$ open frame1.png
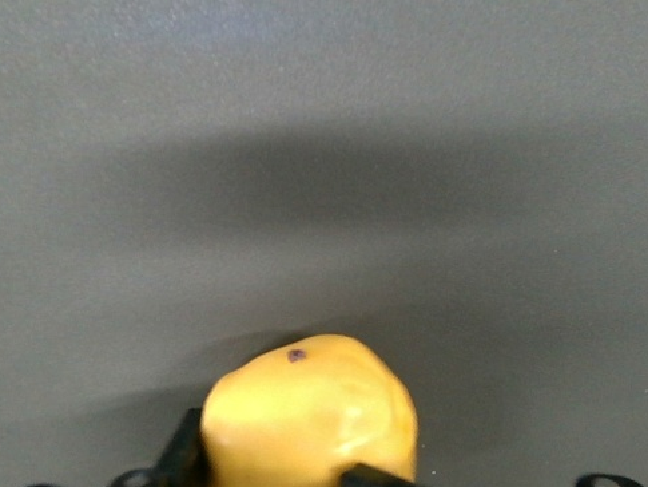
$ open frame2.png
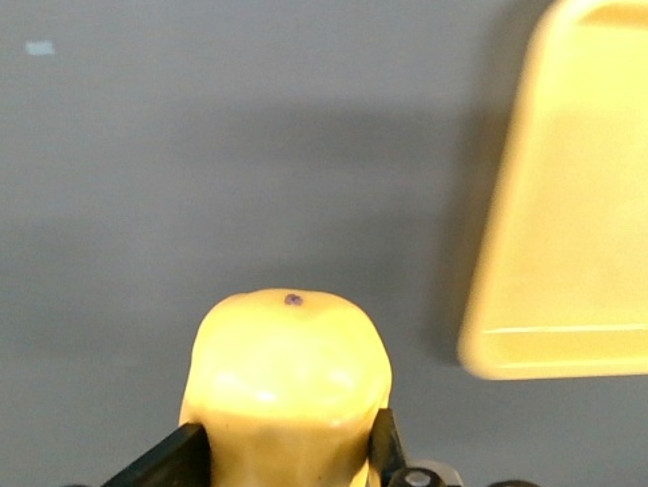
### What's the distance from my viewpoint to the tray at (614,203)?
35.6 cm.

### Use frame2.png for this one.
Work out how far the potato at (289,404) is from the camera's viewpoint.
13.5 cm.

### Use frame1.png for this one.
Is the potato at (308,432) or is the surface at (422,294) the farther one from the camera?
The surface at (422,294).

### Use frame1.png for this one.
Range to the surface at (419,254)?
15.7 cm.

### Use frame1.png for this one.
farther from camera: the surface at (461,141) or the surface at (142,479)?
The surface at (461,141).

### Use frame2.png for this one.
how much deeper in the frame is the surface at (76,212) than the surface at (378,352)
14.8 cm.

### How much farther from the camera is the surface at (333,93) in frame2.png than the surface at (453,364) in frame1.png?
12.9 cm.

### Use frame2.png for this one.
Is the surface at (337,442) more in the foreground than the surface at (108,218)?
Yes.

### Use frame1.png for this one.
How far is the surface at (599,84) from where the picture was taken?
14.7 cm.

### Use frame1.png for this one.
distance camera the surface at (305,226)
15.0 cm.

